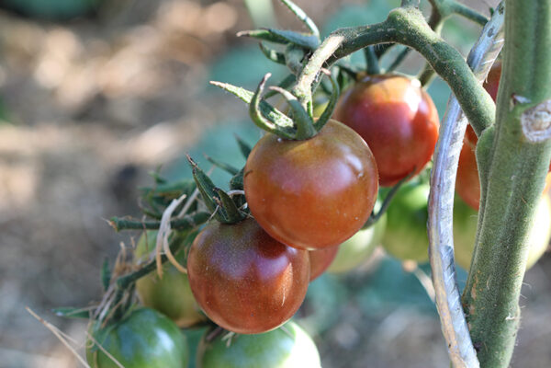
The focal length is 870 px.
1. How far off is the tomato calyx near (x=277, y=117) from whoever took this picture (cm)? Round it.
21 cm
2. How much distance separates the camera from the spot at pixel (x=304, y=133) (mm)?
208 mm
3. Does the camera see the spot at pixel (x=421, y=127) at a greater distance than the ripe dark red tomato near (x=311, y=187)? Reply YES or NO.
YES
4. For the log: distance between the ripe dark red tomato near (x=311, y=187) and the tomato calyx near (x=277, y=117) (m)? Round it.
0.02 m
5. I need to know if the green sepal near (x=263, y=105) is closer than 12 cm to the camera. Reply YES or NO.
NO
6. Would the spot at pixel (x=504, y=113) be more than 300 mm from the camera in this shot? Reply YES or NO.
NO
